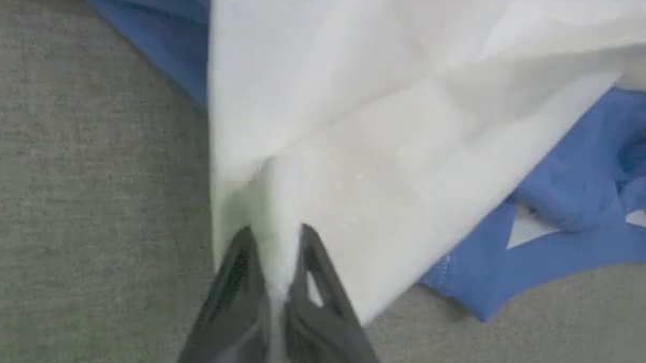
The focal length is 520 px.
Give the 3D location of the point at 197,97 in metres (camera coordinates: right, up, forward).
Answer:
(-0.036, 0.024, 0.146)

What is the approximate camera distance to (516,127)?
0.175 meters

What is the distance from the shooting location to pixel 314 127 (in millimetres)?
137

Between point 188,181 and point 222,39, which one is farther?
point 188,181

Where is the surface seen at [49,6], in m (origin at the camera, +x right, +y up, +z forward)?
(-0.070, 0.045, 0.127)

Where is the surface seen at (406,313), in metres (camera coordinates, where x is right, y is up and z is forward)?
(0.029, -0.047, 0.188)

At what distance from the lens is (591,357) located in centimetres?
25.6

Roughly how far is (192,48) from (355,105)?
48 millimetres

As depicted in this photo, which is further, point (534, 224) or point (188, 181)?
point (534, 224)

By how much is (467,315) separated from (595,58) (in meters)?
0.103

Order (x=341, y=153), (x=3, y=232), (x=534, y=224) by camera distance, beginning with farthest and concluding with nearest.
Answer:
1. (x=534, y=224)
2. (x=341, y=153)
3. (x=3, y=232)

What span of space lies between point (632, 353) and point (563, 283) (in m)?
0.076

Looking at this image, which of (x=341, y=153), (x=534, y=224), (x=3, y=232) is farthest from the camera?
(x=534, y=224)

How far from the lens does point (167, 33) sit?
0.142 m

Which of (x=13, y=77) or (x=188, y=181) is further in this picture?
(x=188, y=181)

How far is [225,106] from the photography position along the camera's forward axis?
0.384 ft

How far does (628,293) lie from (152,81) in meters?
0.253

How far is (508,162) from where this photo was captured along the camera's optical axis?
6.61 inches

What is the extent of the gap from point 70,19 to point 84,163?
0.038m

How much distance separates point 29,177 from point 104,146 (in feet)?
0.066

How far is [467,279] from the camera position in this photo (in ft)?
0.645

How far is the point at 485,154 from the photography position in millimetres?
163

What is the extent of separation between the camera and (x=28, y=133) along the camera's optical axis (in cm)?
11.9
